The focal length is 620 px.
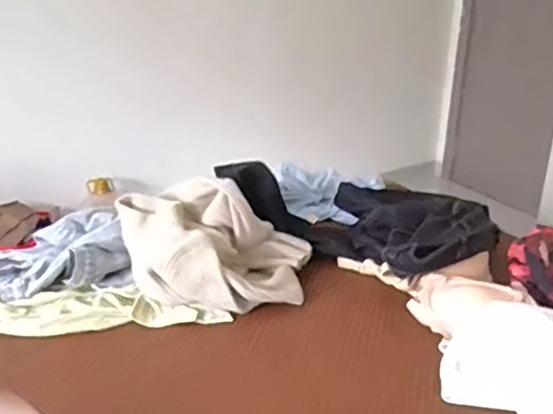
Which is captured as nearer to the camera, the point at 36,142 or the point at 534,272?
the point at 534,272

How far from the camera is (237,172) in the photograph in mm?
1351

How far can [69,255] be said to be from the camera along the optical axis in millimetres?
1138

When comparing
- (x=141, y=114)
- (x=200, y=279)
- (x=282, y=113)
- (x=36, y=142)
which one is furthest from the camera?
(x=282, y=113)

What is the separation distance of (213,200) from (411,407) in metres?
0.52

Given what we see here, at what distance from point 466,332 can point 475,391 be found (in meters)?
0.12

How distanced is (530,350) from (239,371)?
44.4 centimetres

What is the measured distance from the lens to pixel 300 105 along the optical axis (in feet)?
8.86

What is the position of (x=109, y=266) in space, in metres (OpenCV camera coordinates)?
(-0.302, 0.109, 1.138)

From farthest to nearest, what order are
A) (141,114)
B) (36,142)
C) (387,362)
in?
(141,114)
(36,142)
(387,362)

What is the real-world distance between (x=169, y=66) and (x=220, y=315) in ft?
3.71

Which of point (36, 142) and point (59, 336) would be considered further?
point (36, 142)

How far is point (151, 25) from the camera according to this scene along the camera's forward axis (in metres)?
1.80

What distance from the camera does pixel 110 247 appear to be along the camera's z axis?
1155 millimetres

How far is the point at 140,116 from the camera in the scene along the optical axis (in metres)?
2.10

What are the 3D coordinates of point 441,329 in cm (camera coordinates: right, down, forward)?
(27.8, 20.6, 103.2)

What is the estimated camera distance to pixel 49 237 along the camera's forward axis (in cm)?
131.9

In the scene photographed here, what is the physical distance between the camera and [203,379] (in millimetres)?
927

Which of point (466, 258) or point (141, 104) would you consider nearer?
point (466, 258)

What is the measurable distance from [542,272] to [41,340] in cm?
87.9

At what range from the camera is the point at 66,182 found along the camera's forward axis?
212.2cm

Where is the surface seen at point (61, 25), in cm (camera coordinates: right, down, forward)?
(-51.4, -43.5, 151.7)

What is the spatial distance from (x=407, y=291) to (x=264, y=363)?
0.33m
